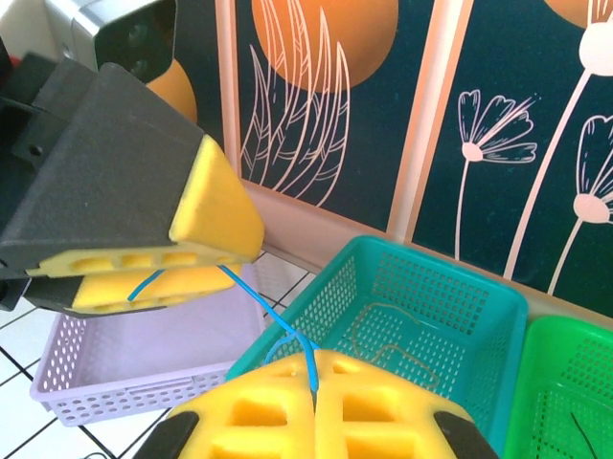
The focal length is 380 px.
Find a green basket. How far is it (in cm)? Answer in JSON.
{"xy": [562, 402], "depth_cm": 49.5}
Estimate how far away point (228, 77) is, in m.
0.649
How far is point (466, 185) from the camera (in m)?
0.507
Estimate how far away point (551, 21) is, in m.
0.383
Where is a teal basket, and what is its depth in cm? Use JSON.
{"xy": [393, 306], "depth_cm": 58.3}
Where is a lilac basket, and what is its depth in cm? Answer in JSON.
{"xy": [109, 367], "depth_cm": 50.5}
